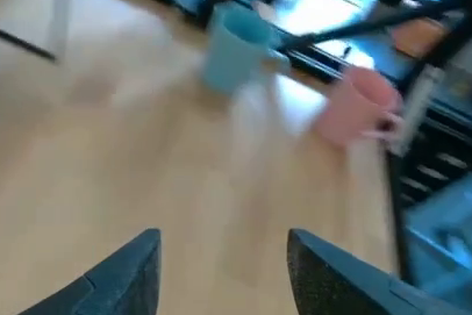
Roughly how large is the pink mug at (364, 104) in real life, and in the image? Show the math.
Physical size ≈ 12.3 cm
Edges: (341, 148), (381, 74)
Size in the image = sqrt((381 - 341)^2 + (148 - 74)^2) = 84 px
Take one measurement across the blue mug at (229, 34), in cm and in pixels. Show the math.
Physical size ≈ 11.1 cm
Edges: (217, 7), (251, 79)
Size in the image = sqrt((251 - 217)^2 + (79 - 7)^2) = 80 px
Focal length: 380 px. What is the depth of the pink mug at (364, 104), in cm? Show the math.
Distance = focal length * physical size / size in the image = 380 * 12.3 / 84 = 55.6 cm
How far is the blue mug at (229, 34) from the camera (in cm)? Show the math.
Distance = focal length * physical size / size in the image = 380 * 11.1 / 80 = 52.7 cm
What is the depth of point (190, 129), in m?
0.504
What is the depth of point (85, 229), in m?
0.375
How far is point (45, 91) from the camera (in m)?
0.456
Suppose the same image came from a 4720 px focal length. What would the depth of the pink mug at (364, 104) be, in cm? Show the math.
Distance = focal length * physical size / size in the image = 4720 * 12.3 / 84 = 691.1 cm
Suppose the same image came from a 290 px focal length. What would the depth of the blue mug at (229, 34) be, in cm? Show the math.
Distance = focal length * physical size / size in the image = 290 * 11.1 / 80 = 40.2 cm
